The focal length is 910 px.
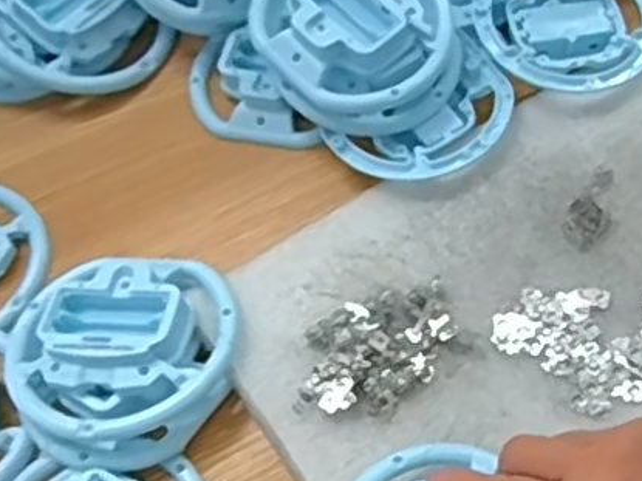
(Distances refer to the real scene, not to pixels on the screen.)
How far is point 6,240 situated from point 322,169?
0.538ft

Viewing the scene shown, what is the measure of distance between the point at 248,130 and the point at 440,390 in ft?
0.633

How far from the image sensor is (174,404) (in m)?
0.442

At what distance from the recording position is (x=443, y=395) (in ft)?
1.415

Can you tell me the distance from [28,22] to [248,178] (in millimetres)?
144

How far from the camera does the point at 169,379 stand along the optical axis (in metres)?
0.439

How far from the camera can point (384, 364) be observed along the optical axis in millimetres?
440

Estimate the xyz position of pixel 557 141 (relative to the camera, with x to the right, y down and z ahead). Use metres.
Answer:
(0.129, -0.055, 0.491)

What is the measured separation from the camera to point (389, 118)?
0.506 meters

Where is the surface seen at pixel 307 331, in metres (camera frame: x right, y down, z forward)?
(-0.005, 0.045, 0.460)

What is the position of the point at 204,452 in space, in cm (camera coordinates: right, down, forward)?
(-5.3, 10.2, 45.7)

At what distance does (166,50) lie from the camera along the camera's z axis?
1.896 feet

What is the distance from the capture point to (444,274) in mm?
465

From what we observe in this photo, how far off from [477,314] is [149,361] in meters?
0.153

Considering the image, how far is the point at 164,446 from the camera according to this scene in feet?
1.475

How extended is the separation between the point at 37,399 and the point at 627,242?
28.9 centimetres

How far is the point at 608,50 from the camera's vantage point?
511mm

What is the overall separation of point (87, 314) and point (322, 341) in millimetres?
106
